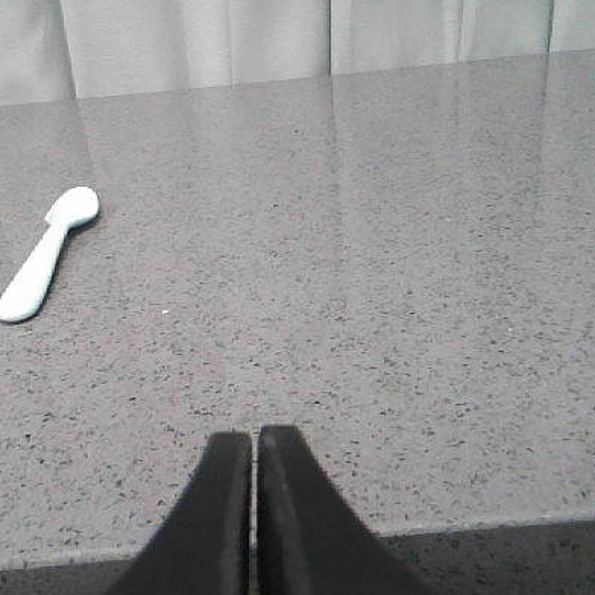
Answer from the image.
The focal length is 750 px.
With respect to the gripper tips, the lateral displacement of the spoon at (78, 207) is 101 millimetres to the left.
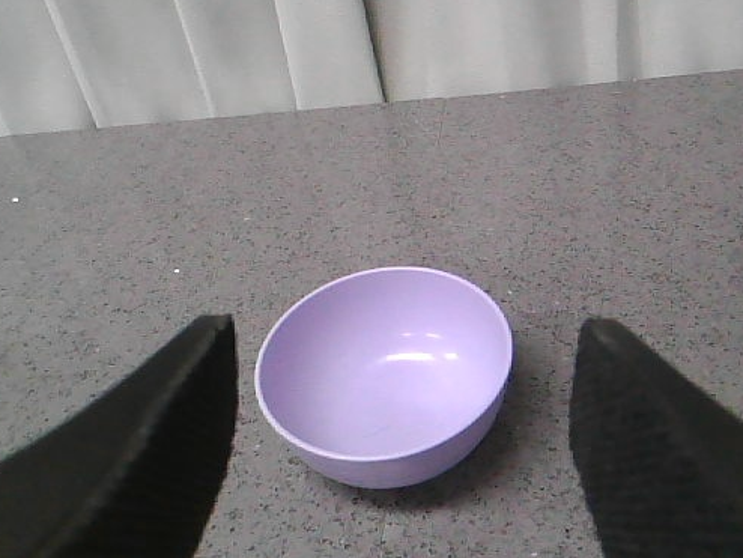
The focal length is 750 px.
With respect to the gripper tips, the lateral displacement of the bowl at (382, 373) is 12 millimetres to the left.
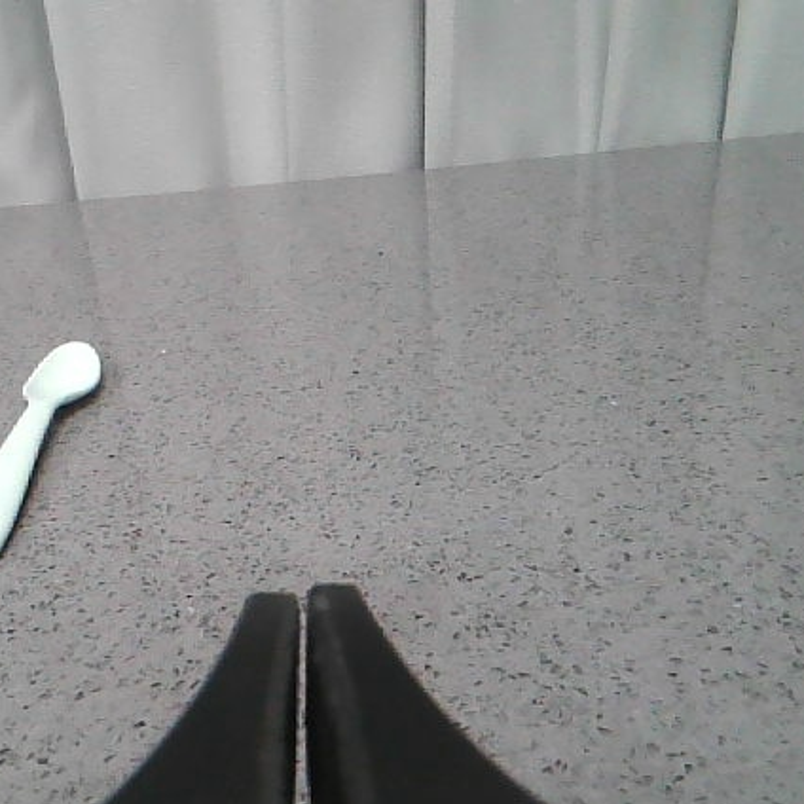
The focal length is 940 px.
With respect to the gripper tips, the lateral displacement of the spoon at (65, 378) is 95 millimetres to the left.
